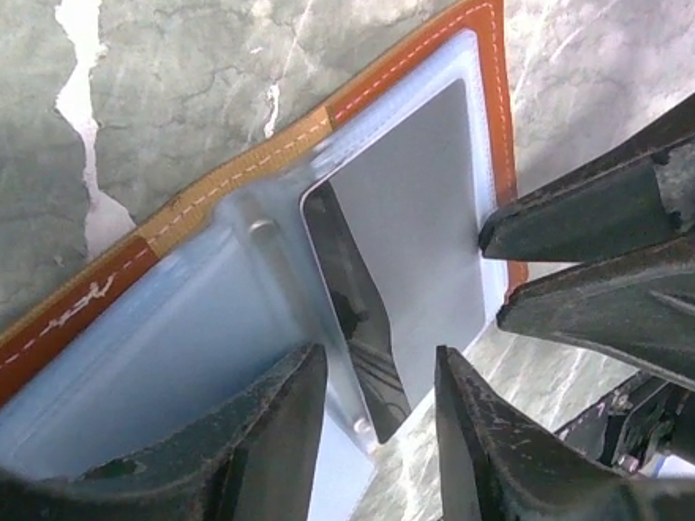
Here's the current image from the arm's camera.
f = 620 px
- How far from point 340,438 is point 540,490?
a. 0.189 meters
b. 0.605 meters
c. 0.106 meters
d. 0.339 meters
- c
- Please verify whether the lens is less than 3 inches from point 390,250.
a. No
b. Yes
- a
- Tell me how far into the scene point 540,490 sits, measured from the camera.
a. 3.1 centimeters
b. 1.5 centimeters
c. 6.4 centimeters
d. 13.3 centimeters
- c
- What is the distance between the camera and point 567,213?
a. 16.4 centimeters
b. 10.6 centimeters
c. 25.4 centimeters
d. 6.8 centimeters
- a
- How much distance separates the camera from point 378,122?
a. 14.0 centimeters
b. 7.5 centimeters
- a
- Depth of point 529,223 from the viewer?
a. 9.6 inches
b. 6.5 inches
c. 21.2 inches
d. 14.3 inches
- b
